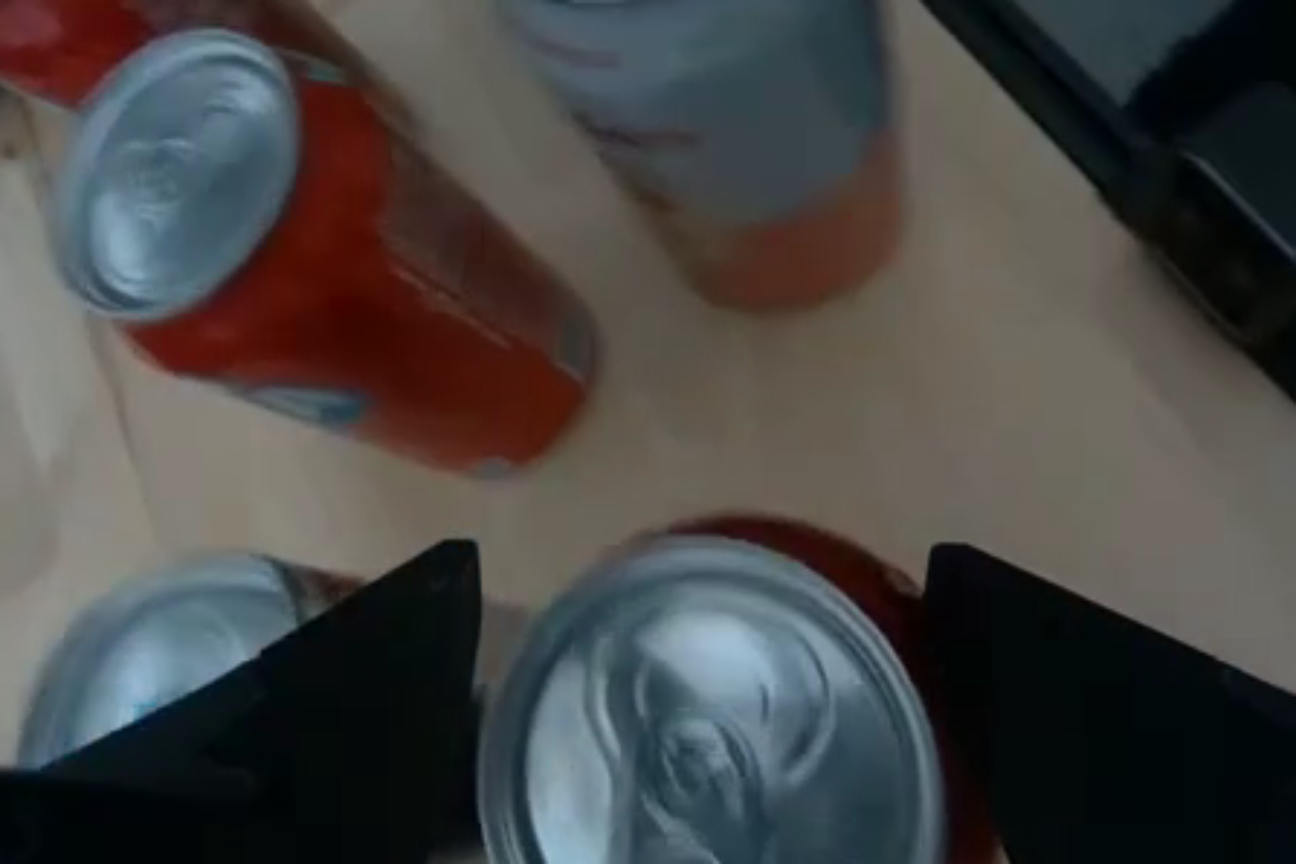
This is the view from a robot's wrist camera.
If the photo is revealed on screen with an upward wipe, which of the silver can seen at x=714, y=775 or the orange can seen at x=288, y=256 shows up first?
the silver can
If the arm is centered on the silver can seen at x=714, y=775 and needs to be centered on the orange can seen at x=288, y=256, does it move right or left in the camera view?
left
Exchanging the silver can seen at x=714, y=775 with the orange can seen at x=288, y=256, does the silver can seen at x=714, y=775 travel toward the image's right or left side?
left
